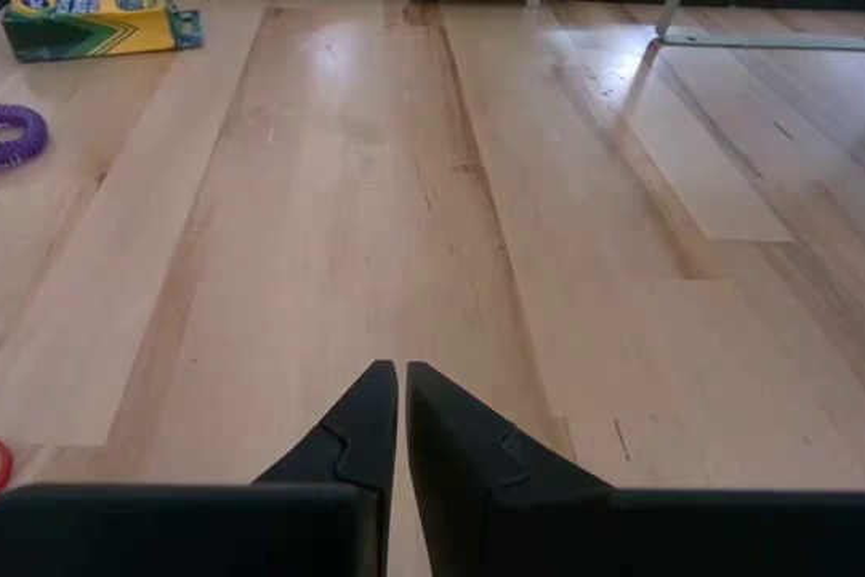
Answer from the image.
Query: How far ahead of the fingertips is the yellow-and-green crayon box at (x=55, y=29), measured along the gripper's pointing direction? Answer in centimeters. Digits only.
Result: 26.2
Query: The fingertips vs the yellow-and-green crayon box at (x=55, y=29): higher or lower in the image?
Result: lower
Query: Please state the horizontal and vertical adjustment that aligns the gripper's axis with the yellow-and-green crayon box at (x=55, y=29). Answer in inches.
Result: left by 7.9, then up by 3.8
